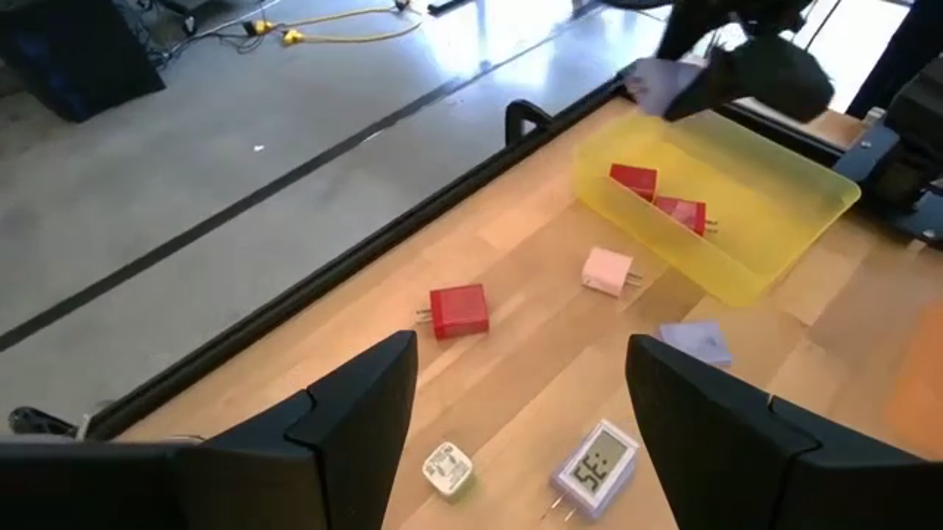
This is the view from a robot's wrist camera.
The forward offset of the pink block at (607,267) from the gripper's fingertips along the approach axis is 37.3 cm.
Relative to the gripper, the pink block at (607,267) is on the right.
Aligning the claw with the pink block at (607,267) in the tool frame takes 12.6 cm to the right and 11.2 cm down.
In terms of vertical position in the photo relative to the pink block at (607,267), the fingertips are further down.
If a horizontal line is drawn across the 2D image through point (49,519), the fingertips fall above it.
